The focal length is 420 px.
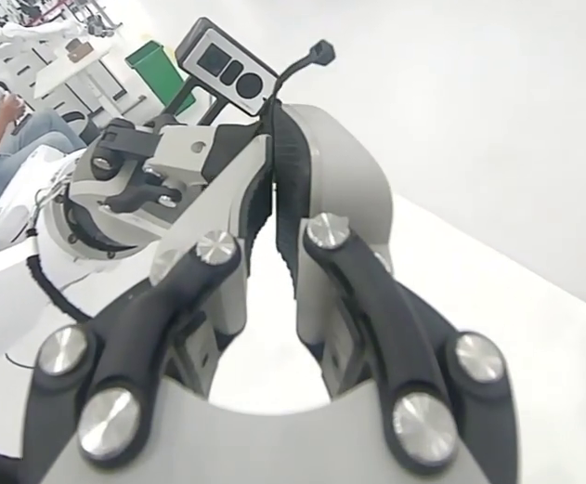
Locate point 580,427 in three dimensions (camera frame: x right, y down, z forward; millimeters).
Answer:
(218, 131, 378)

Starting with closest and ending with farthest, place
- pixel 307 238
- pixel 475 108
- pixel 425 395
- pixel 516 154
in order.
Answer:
pixel 425 395, pixel 307 238, pixel 516 154, pixel 475 108

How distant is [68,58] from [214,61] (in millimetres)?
3025

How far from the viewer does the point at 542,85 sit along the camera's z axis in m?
1.49

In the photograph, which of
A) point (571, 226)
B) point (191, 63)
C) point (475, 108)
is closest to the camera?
point (191, 63)

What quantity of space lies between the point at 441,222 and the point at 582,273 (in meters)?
0.82

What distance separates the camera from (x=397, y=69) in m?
1.95

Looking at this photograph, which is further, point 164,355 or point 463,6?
point 463,6

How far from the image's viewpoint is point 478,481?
64mm

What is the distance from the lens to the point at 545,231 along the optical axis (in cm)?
122.9

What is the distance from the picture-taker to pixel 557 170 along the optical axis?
4.254 feet

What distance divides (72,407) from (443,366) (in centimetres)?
5.9

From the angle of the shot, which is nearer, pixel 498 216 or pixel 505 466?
pixel 505 466

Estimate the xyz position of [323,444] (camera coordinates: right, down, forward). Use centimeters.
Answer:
(0.4, 2.6, 6.6)

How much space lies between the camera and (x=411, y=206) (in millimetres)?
562

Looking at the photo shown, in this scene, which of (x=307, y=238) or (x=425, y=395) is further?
(x=307, y=238)

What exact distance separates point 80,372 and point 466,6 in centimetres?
248.8

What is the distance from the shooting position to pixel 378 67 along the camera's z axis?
2035 millimetres

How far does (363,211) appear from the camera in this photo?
100 mm

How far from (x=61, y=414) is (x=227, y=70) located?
21.1 centimetres

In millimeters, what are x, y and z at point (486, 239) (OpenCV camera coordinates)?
(569, -28, 1294)

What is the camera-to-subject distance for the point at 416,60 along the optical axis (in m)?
1.93

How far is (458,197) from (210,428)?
147.2 centimetres
